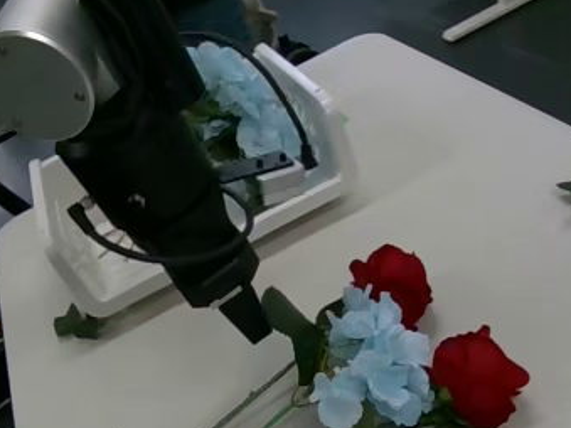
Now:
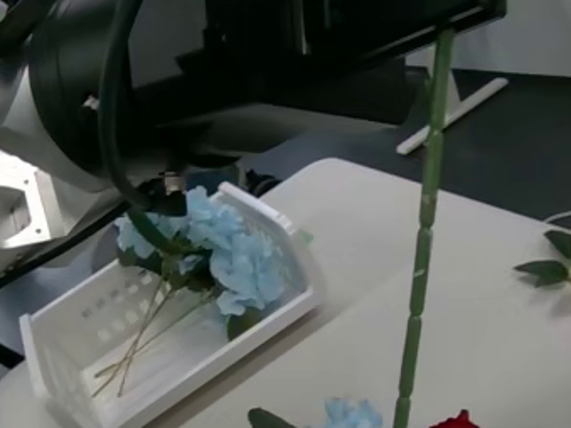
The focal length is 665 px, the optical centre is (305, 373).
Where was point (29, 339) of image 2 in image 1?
[38, 186]
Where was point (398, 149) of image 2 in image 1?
[444, 34]
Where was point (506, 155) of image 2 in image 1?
[558, 58]
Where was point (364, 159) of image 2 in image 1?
[406, 40]
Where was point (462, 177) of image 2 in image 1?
[507, 76]
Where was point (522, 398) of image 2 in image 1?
[545, 321]
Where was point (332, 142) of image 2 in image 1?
[375, 16]
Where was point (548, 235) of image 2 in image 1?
out of view
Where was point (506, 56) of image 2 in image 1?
out of view
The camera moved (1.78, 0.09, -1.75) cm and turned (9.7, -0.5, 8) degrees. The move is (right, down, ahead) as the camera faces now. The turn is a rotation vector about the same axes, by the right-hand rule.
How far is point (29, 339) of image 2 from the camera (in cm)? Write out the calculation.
In image 1: (38, 186)
Lens distortion: small
Corrected for the turn = (38, 186) rotated by (-9.7, 0.5, -8) degrees = (37, 340)
Disparity in x = 37 - 29 = 8 px, too small to triangulate
Depth by eye ≈ 88.1 cm
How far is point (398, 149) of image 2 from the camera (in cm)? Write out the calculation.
In image 1: (444, 34)
Lens distortion: small
Corrected for the turn = (444, 34) rotated by (-9.7, 0.5, -8) degrees = (402, 150)
Disparity in x = 402 - 398 = 4 px, too small to triangulate
Depth by eye ≈ 281.1 cm
